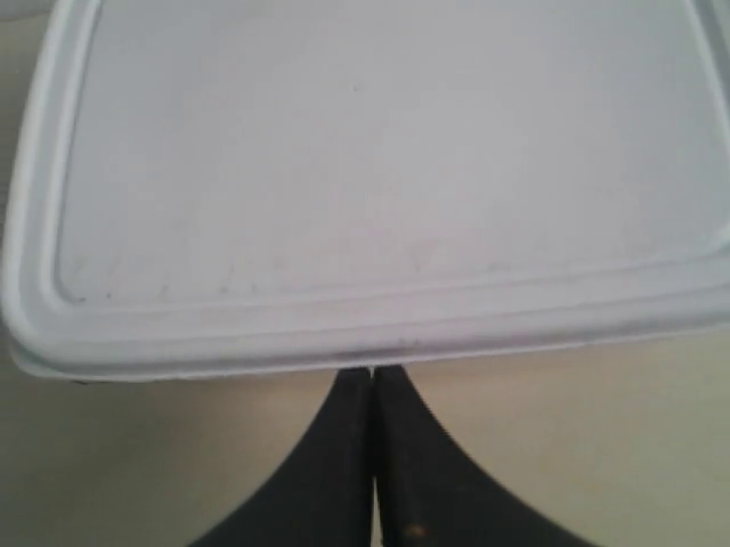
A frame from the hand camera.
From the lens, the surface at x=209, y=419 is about 0.179 m away.
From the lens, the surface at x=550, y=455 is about 0.156 m away.
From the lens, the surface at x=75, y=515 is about 0.178 m away.
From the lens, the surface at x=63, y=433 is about 0.189 m away.
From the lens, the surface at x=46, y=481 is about 0.184 m away.
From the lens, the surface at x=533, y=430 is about 0.159 m away.
